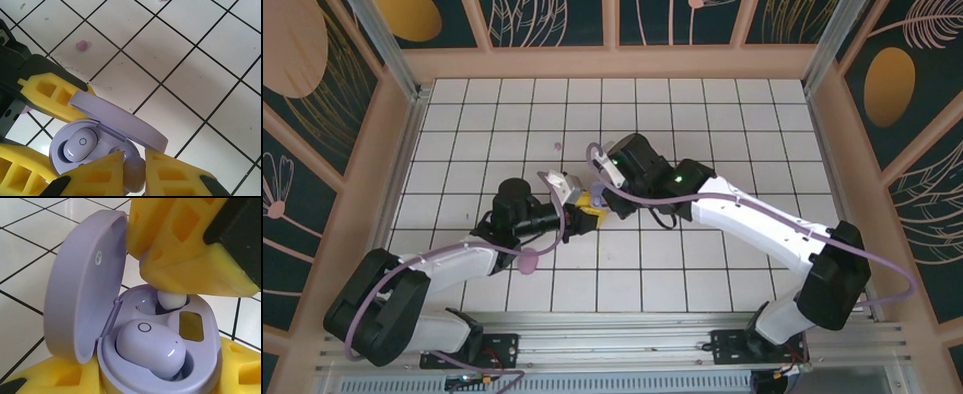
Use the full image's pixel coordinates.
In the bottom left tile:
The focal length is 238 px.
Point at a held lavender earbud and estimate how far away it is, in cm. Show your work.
Location: (170, 299)
Edge pixels: (158, 299), (185, 303)
Apparent size = sqrt((185 - 158)**2 + (303 - 299)**2) = 27 px
Real size ~ 1.1 cm
Depth = focal length * real size / apparent size = 238 * 1.1 / 27 = 9.7 cm
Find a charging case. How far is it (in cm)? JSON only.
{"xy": [158, 388], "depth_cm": 6.1}
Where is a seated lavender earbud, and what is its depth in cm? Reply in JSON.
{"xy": [151, 348], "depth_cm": 6.6}
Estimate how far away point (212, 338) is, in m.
0.08
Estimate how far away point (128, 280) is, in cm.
35.9
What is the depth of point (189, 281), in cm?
7.9
